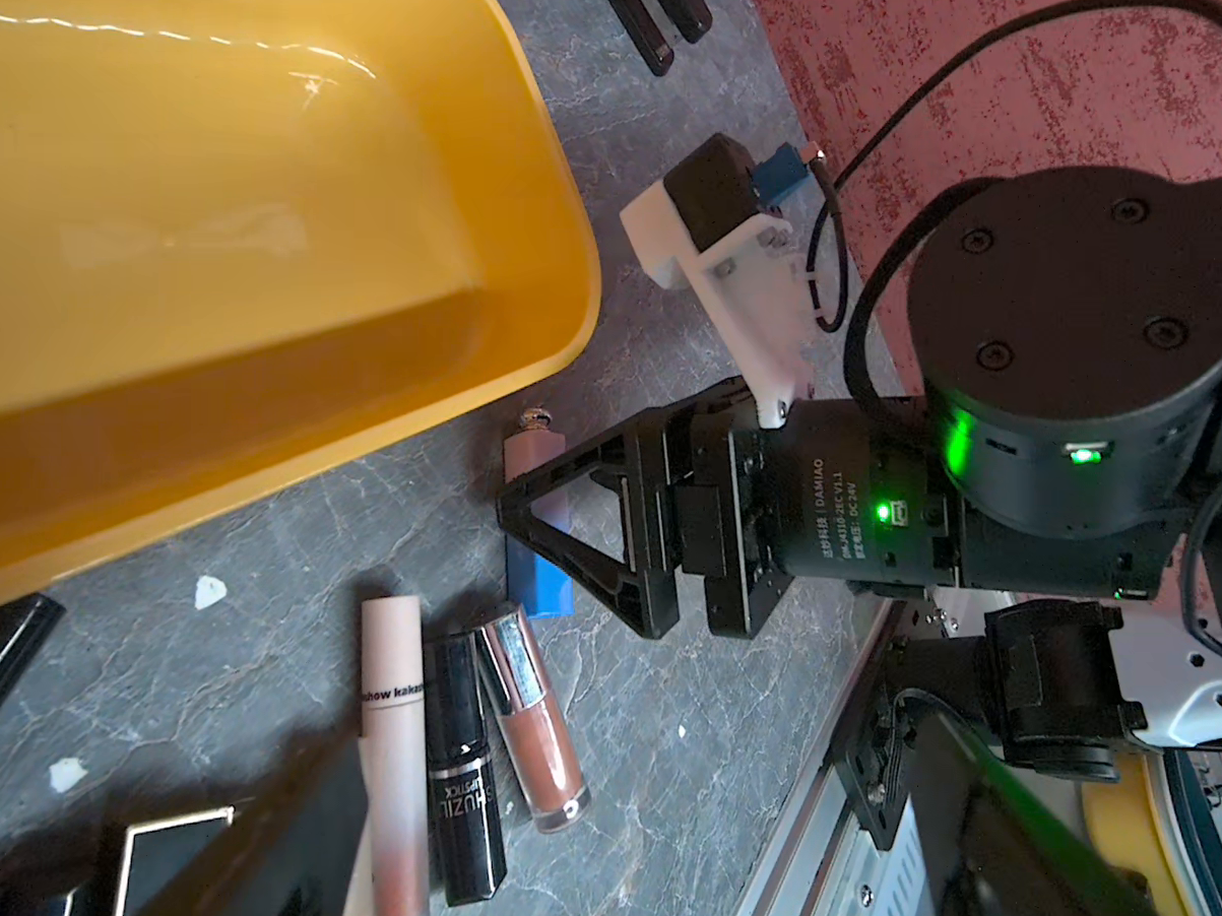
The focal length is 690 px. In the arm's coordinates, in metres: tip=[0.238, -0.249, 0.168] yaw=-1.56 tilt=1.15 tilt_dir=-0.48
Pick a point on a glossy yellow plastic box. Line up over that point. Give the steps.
Glossy yellow plastic box: at (128, 188)
Spot straight below the gripper: (225, 756)
Gap right in the picture ≈ -0.066 m
Gap up in the picture ≈ 0.146 m
Picture right, in the arm's axes = (cos(yaw), sin(yaw)) = (cos(-1.56), sin(-1.56)) = (0.011, -1.000)
Picture up, in the arm's axes = (-sin(yaw), cos(yaw)) = (1.000, 0.011)
Move = gap right × picture right + gap up × picture up = -0.066 × (0.011, -1.000) + 0.146 × (1.000, 0.011) = (0.145, 0.068) m
Target = tip + move = (0.238, -0.249) + (0.145, 0.068) = (0.383, -0.181) m
Length of the move = √(0.145² + 0.068²) = 0.160 m
Already lined up (within 0.02 m)? 0.160 ≥ 0.02, so no
